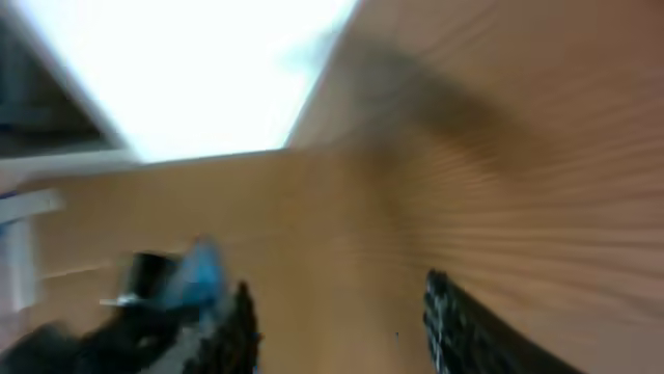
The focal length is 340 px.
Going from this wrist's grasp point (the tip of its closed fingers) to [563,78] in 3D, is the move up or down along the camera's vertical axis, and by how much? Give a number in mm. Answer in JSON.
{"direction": "up", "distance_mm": 97}

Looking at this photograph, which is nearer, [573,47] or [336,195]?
[573,47]

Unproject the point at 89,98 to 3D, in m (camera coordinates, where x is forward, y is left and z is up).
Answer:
(0.500, 0.359, 0.131)

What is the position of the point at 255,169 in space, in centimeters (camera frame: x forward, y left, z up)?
(88.8, 19.3, 4.1)

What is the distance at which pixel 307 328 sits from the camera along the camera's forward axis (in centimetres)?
83.6

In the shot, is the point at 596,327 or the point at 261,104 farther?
the point at 261,104

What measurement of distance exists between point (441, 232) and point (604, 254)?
0.14 meters

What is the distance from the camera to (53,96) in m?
0.72

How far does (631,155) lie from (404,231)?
23.8cm

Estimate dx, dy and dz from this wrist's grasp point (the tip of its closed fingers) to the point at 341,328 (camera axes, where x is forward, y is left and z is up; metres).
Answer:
(0.565, -0.025, -0.246)

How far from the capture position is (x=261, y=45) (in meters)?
0.46

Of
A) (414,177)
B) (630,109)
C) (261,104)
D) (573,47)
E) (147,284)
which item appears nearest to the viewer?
(630,109)

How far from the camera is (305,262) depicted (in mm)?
871

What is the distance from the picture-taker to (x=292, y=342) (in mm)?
819

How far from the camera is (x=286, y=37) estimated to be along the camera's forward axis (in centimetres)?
45.3

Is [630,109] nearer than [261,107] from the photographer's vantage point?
Yes

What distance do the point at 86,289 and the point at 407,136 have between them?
0.77 metres

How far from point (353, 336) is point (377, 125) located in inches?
15.30

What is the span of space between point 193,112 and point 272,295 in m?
0.47

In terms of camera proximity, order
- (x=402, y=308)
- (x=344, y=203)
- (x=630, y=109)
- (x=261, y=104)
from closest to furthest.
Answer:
(x=630, y=109), (x=402, y=308), (x=344, y=203), (x=261, y=104)

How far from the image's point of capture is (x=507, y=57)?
0.23 m

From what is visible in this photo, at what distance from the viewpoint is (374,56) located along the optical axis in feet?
1.30

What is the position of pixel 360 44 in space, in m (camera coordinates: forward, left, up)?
(0.424, -0.040, 0.178)

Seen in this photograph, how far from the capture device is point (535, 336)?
0.23m

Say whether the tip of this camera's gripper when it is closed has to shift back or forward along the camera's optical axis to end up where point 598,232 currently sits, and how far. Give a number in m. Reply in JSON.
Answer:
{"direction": "forward", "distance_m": 0.091}

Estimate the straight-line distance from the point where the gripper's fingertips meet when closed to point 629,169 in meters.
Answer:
0.17

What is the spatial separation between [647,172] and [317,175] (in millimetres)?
545
